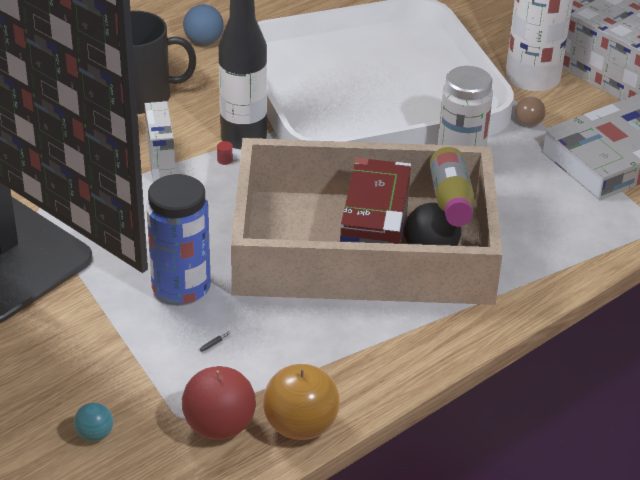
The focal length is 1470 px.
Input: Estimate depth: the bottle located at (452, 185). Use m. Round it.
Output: 1.7m, roughly.
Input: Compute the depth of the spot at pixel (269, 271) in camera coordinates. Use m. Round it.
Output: Close to 1.6m.
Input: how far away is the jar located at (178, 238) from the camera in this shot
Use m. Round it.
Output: 1.6m from the camera.
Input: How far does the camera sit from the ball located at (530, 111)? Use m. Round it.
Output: The ball located at (530, 111) sits about 1.9m away.
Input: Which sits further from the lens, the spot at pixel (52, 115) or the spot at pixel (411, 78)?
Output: The spot at pixel (411, 78) lies farther out.
